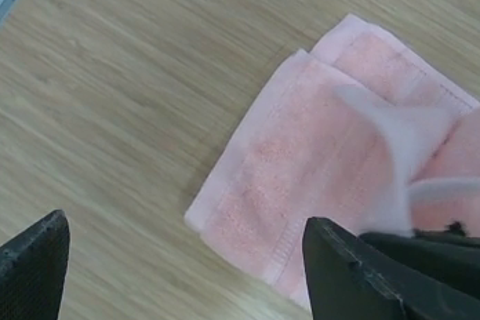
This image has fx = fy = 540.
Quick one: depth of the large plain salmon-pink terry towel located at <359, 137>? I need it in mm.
372 mm from the camera.
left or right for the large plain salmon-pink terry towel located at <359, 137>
Right, as far as I can tell.
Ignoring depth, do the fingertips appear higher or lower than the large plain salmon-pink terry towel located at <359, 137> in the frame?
The fingertips are lower in the frame.
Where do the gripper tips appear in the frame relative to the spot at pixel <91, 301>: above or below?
The gripper tips appear above the spot at pixel <91, 301> in the frame.
